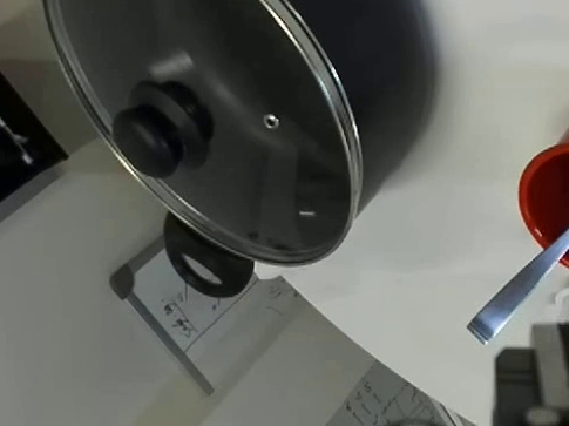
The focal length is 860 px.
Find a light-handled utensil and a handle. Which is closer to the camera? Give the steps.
Light-handled utensil: at (501, 306), depth ≈ 48.3 cm
Handle: at (215, 269), depth ≈ 65.0 cm
Comparison: 48.3 < 65.0
Closer to the camera: light-handled utensil
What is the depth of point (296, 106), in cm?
45.4
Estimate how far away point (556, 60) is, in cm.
49.1
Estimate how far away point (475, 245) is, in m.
0.631
